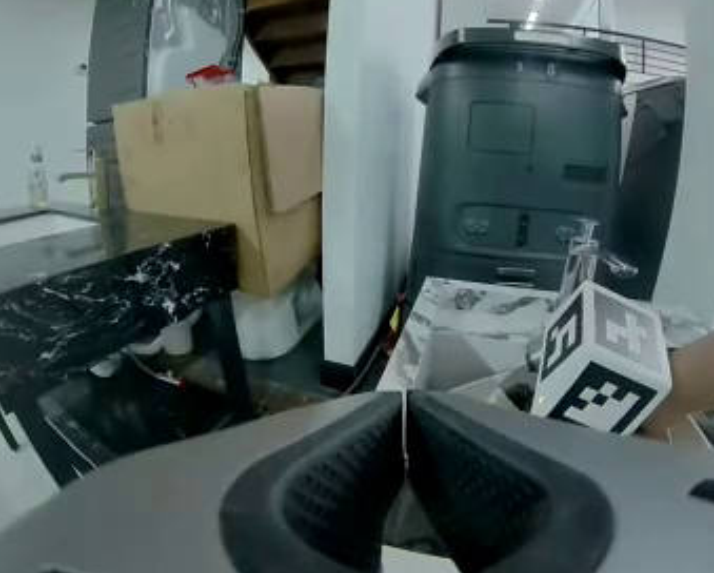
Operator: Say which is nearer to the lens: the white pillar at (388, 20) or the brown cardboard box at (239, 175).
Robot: That would be the brown cardboard box.
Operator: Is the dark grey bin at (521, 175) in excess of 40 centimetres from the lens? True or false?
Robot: true
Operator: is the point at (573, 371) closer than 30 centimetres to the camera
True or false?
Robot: true
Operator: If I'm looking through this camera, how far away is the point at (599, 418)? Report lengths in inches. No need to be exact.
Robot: The point at (599, 418) sits about 6 inches away.
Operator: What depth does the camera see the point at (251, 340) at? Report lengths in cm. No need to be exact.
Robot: The depth is 118 centimetres.
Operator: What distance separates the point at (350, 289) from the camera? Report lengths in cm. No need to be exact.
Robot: That's 89 centimetres.
